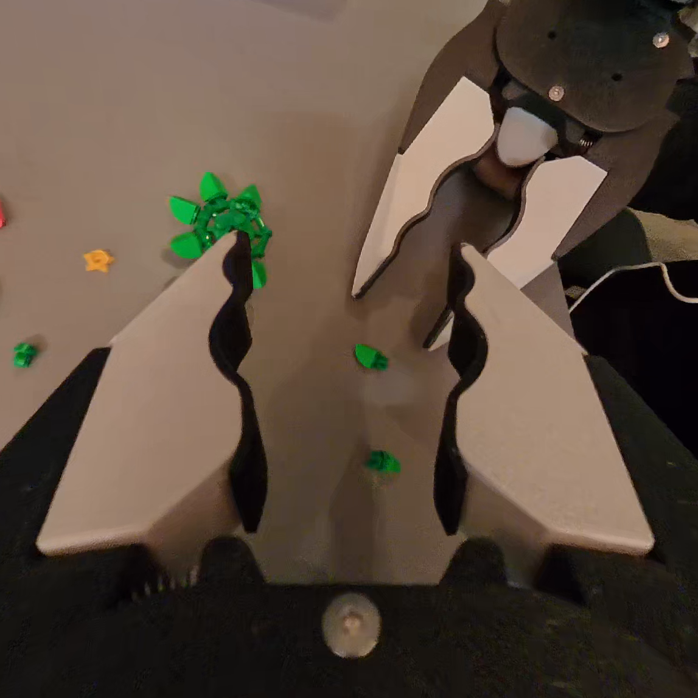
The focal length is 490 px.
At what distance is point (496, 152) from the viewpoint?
22.6 centimetres

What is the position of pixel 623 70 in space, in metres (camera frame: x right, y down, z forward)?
(0.107, -0.109, 0.175)

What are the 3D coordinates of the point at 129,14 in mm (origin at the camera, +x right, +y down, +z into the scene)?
(-108, -167, 227)

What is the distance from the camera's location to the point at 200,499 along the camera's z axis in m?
0.070

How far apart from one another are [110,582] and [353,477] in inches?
5.63

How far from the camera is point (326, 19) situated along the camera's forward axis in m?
0.281

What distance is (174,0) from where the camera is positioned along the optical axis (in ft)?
0.790

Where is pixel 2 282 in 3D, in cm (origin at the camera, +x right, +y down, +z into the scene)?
(-12.1, -2.5, 17.3)

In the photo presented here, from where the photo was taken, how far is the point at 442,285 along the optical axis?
24.8 cm

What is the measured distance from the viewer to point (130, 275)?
0.623 ft

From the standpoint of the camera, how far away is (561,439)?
7.6 cm

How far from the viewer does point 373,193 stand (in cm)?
25.0

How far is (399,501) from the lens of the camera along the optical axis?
8.03 inches
